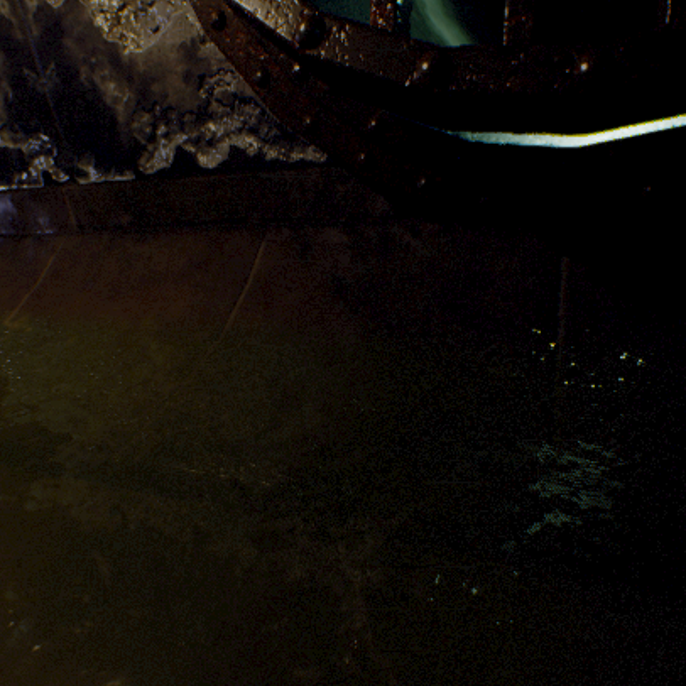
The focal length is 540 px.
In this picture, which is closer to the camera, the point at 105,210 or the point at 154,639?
the point at 154,639

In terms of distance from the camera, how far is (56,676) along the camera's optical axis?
43.8 inches

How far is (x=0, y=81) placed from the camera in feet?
9.43

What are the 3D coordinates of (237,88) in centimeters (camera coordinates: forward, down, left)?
(250, -113, 48)

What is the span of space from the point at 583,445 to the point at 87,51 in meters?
2.78

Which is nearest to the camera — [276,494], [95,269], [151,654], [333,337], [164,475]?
[151,654]

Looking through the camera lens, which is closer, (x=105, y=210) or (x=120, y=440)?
(x=120, y=440)

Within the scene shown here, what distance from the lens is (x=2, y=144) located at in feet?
10.0

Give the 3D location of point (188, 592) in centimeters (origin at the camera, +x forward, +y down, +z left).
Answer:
(129, 63, 39)

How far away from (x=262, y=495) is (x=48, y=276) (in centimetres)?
202

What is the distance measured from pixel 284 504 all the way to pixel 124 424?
26.9 inches

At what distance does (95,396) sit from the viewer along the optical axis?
1966mm

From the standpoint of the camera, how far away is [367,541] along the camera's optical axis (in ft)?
4.58

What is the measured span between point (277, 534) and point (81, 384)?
1107 millimetres

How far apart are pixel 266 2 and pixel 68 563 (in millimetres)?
1538

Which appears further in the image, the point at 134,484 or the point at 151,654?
the point at 134,484

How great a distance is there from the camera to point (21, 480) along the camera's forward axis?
1.77m

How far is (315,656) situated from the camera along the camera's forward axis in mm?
1115

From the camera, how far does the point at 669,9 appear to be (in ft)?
3.73

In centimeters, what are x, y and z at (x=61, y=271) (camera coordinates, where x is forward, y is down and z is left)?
(278, -37, 148)

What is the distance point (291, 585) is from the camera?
1287mm

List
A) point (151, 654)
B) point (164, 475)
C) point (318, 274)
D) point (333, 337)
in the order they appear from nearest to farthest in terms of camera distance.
point (151, 654) < point (164, 475) < point (333, 337) < point (318, 274)

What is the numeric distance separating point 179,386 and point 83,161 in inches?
67.3
